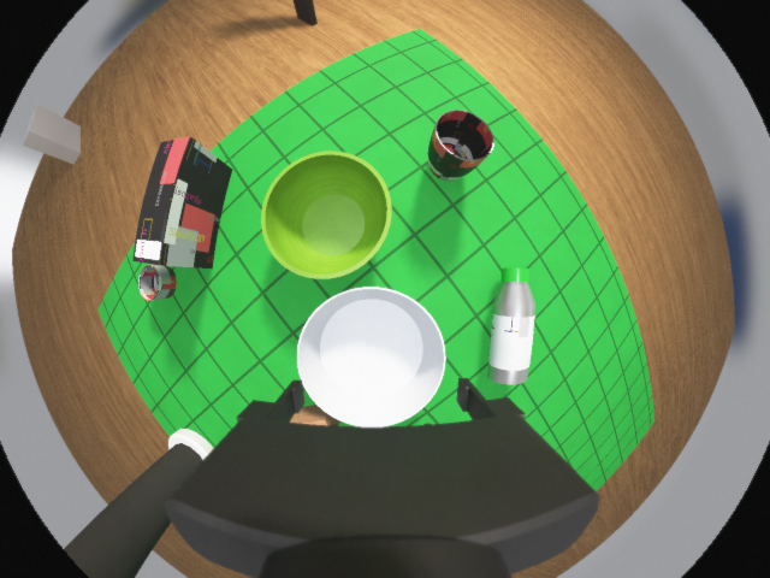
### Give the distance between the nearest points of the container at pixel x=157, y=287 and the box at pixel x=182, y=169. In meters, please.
0.02

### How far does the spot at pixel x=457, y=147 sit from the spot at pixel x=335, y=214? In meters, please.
0.15

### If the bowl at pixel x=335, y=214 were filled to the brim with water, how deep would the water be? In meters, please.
0.05

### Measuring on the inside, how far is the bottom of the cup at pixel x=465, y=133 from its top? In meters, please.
0.06

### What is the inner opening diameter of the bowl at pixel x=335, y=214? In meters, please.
0.10

